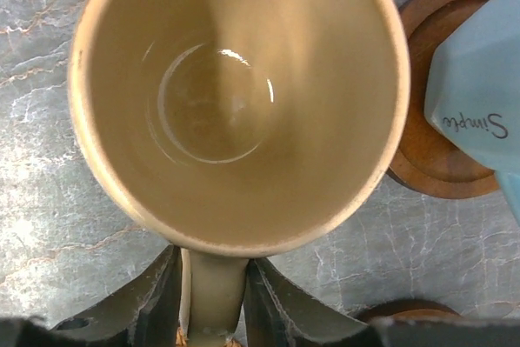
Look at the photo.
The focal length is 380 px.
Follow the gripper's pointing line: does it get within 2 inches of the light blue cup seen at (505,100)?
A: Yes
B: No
B
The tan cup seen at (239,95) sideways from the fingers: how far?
0.5 inches right
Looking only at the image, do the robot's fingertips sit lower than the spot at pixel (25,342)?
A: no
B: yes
A
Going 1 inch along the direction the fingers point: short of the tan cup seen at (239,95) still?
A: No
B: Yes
B
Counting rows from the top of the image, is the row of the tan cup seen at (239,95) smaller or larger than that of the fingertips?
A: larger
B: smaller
B
